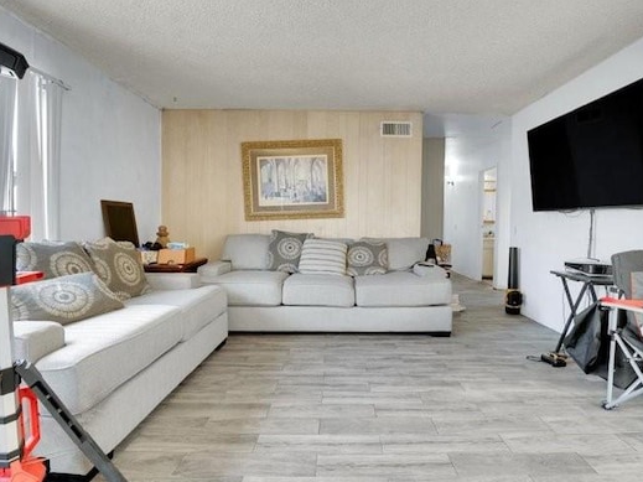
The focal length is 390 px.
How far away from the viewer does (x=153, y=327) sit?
2.13m

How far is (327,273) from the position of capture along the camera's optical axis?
3.98 meters

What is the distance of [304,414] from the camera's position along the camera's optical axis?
7.02 ft

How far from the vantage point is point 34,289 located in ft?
6.73

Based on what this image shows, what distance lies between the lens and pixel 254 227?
4677mm

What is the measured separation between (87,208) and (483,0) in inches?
129

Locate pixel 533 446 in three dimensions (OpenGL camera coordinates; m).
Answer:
(0.99, -0.96, -1.80)

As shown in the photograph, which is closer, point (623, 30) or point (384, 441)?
point (384, 441)

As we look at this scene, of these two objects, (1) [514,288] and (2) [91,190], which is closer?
(2) [91,190]

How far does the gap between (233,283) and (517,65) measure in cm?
304

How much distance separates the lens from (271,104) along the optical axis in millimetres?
4348

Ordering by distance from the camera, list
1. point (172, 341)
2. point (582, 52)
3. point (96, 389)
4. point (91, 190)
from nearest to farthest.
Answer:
point (96, 389) → point (172, 341) → point (582, 52) → point (91, 190)

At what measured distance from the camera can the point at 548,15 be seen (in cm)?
232

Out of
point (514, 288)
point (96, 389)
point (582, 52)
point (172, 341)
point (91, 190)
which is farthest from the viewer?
point (514, 288)

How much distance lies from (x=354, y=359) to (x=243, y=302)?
1.21m

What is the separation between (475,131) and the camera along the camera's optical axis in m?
6.05

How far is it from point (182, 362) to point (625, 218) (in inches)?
127

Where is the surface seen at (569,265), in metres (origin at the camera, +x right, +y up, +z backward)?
(1.84, -0.18, -2.82)

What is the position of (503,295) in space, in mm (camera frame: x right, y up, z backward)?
(2594, -772, -5460)

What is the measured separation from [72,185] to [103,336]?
1.85 meters

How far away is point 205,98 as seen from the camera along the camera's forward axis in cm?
420

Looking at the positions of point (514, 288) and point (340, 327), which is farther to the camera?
point (514, 288)

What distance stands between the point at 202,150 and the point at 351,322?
2.69 m
